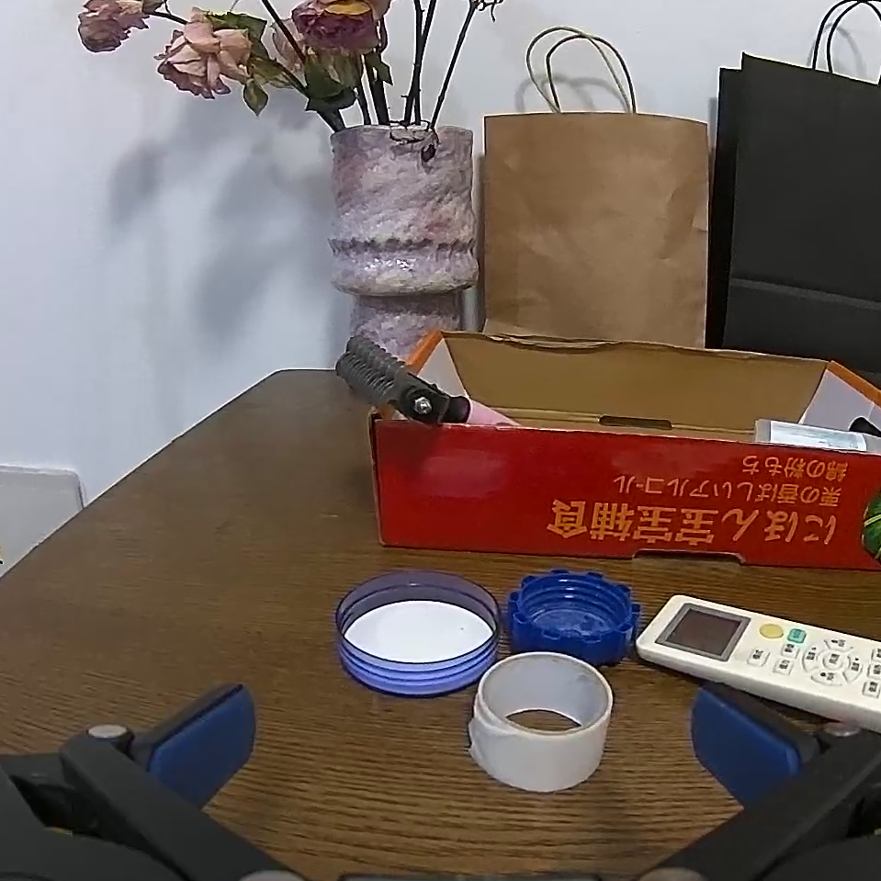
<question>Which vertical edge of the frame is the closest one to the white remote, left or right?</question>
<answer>right</answer>
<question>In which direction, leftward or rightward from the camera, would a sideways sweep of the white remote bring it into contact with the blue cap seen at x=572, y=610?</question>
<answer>leftward</answer>
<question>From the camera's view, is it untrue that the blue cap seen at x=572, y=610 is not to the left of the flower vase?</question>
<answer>no</answer>
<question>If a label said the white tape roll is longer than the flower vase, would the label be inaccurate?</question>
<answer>yes</answer>
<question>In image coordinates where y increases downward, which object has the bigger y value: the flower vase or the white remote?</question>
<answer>the white remote</answer>
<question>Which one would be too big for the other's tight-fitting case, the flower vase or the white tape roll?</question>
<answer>the flower vase</answer>
